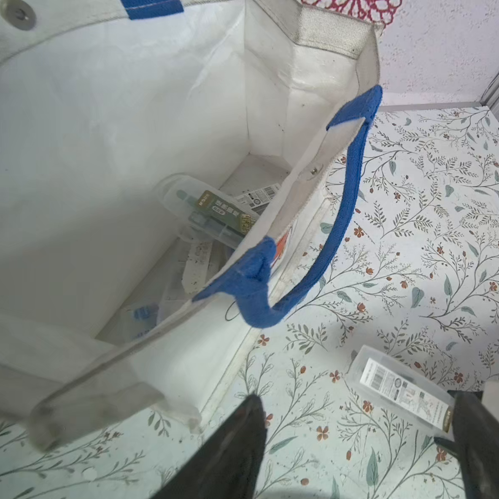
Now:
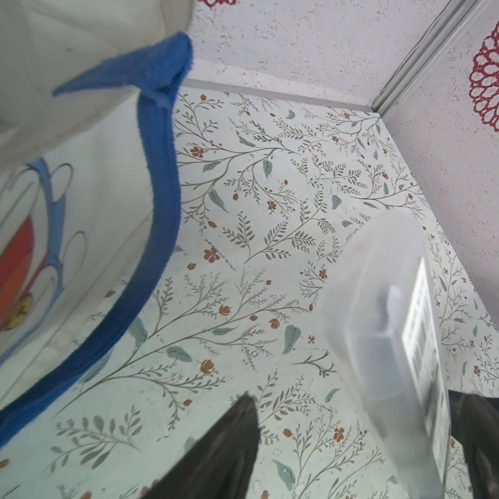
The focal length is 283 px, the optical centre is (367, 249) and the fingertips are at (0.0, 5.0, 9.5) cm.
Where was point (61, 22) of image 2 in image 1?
[303, 91]
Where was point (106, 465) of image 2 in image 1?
[311, 353]
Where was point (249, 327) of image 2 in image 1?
[386, 285]
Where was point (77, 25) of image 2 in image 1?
[310, 90]
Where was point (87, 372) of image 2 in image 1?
[298, 298]
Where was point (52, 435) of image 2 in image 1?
[285, 330]
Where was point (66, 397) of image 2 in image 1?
[290, 310]
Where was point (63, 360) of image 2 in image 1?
[287, 289]
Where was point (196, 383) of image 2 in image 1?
[355, 317]
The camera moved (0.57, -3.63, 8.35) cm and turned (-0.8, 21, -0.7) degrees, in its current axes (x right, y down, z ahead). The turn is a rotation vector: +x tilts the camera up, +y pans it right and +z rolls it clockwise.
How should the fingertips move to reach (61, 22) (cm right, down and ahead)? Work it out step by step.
Match in image 1: (303, 91)
Lens distortion: small
With the camera's turn undone = (303, 91) rotated by (0.8, -21, 0.7) degrees = (179, 56)
Parallax in x = 179 − 61 = 118 px
Pixels from centre = 179 − 367 = -188 px
Depth = (focal length × move right − pixels from centre × move ahead) / parallax = (283 × 0.57 − (-188) × 8.35) / 118 = (161.31 − (-1569.8)) / 118 = 1731.11 / 118 = 14.7 cm
Right of the camera ≈ -15.9 cm
Down from the camera ≈ -11.1 cm
From the fingertips = (right, down, depth) − fingertips = (-15.9, -11.1, 14.7) − (0.0, 5.0, 9.5) = (-15.9, -16.1, 5.2) cm
If I closed now, would that point be between the fingertips? no
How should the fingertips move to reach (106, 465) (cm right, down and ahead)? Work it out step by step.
Match in image 1: (311, 353)
Lens distortion: small
With the camera's turn undone = (311, 353) rotated by (0.8, -21, 0.7) degrees = (188, 363)
Parallax in y = 363 − 465 = -102 px
Pixels from centre = 363 − 249 = 114 px
Depth = (focal length × move down − pixels from centre × move ahead) / parallax = (283 × (-3.63) − 114 × 8.35) / (-102) = (-1027.29 − 951.9) / (-102) = -1979.19 / (-102) = 19.4 cm
Right of the camera ≈ -17.9 cm
Down from the camera ≈ 14.0 cm
From the fingertips = (right, down, depth) − fingertips = (-17.9, 14.0, 19.4) − (0.0, 5.0, 9.5) = (-17.9, 9.0, 9.9) cm
If I closed now, would that point be between the fingertips? no
